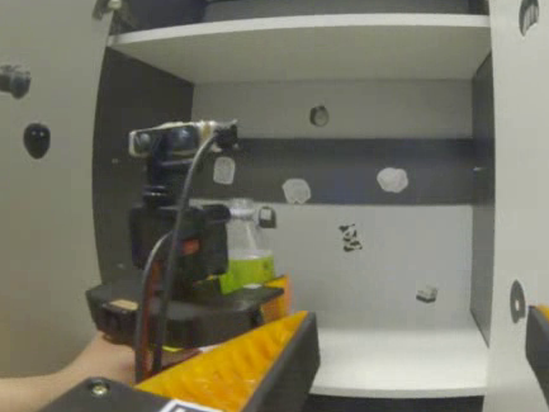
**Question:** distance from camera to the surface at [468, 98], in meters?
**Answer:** ~0.584 m

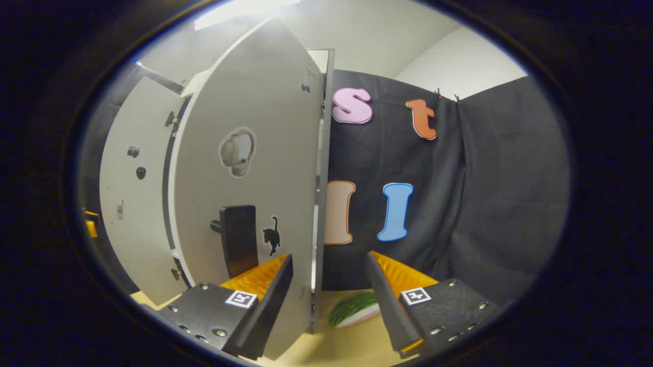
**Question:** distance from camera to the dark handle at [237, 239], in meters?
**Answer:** ~0.100 m

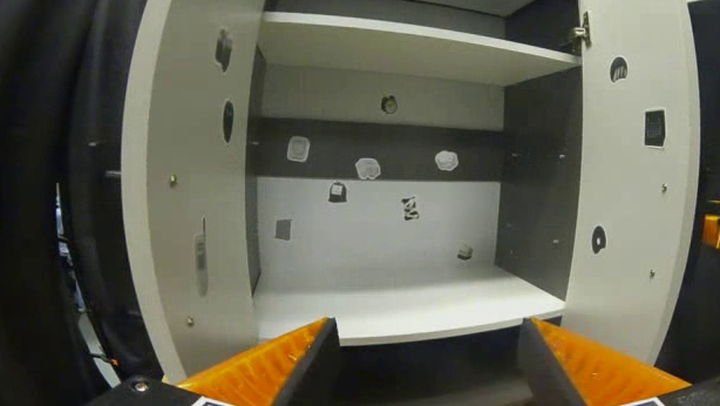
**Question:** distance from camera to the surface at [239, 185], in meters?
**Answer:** ~0.377 m

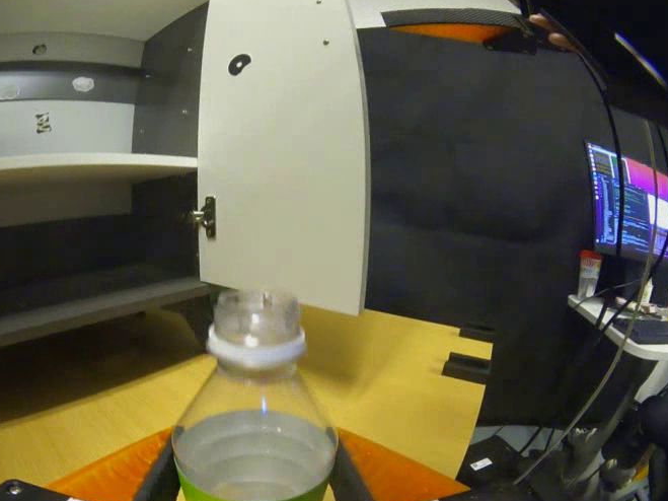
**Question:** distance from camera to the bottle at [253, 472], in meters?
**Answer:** ~0.082 m

